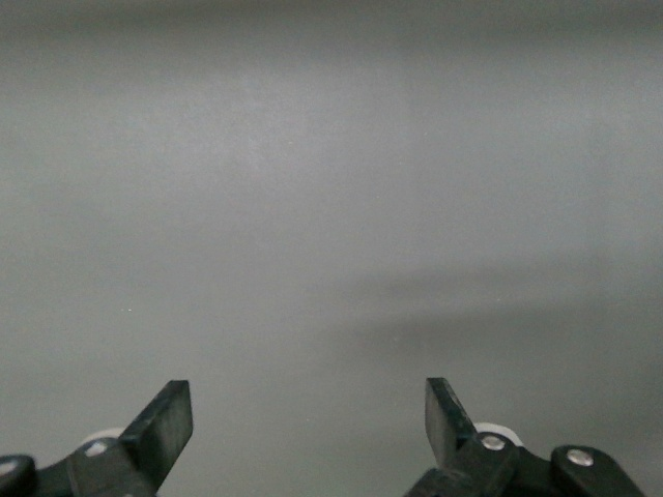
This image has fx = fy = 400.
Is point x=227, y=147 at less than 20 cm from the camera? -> Nope.
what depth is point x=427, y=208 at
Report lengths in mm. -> Roughly 552 mm from the viewpoint.
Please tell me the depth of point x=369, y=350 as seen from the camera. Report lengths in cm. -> 58.7 cm from the camera.
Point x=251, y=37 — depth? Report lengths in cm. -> About 51.8 cm.
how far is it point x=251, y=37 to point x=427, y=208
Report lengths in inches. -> It comes to 12.7 in.
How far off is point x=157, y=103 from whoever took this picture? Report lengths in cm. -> Roughly 53.2 cm.
